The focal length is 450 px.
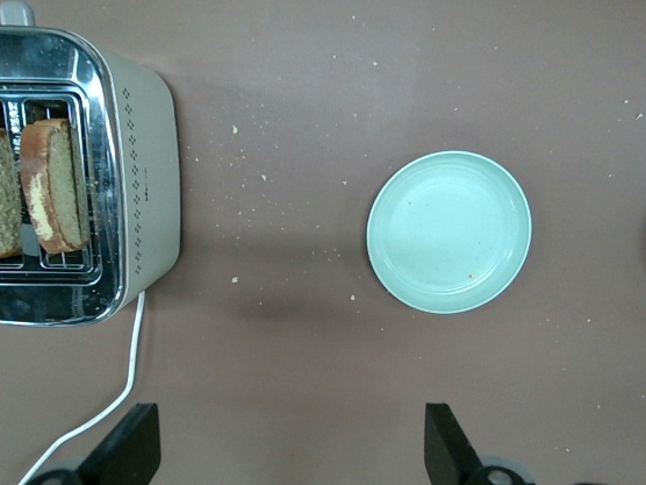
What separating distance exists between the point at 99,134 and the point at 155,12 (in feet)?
0.76

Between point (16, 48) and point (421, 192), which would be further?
point (421, 192)

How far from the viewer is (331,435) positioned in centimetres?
61.9

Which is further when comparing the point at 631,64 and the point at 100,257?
the point at 631,64

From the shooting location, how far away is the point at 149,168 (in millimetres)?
432

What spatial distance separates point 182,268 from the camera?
0.57 m

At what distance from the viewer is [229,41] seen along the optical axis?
514 millimetres

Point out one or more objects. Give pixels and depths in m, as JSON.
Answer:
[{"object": "pale green plate", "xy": [449, 232], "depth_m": 0.557}]

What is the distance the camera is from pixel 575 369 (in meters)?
0.60

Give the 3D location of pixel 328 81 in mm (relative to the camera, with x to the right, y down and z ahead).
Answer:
(6, -187, 524)

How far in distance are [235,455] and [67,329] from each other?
28.2 cm

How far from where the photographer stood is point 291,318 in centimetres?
58.3

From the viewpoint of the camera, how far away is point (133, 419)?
136 millimetres

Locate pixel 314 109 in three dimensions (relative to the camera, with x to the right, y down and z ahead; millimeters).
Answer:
(-10, -156, 530)

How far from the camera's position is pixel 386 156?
0.54 metres

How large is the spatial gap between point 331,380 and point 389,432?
112 millimetres

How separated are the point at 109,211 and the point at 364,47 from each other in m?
0.33

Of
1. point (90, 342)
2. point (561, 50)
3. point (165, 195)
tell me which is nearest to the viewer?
point (165, 195)
